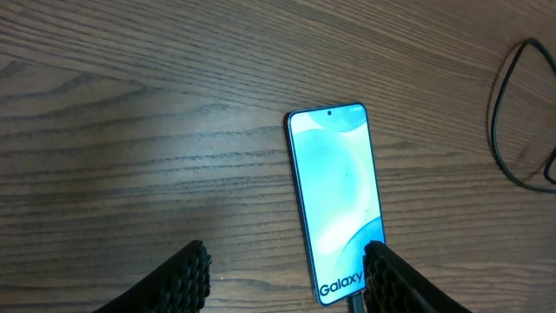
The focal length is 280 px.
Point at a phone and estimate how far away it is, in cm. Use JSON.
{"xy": [327, 130], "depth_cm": 22.8}
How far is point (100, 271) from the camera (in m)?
0.173
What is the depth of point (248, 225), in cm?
21.1
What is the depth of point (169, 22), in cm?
19.0
